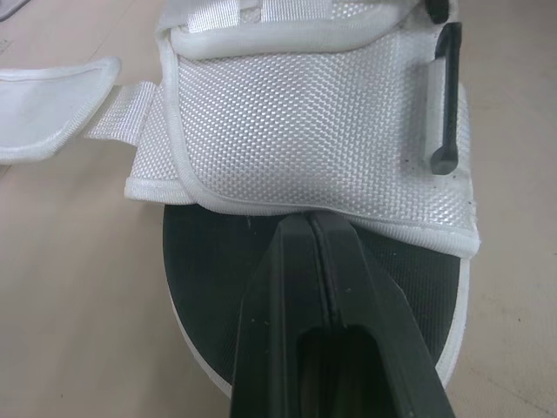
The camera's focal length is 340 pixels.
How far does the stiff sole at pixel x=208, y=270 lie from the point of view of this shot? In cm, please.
10.4
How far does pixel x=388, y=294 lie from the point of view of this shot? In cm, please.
6.1
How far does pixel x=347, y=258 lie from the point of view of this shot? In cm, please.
6.6
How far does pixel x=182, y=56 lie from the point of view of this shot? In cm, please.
11.1
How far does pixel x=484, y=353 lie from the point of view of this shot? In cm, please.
9.4
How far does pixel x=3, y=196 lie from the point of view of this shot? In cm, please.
17.5
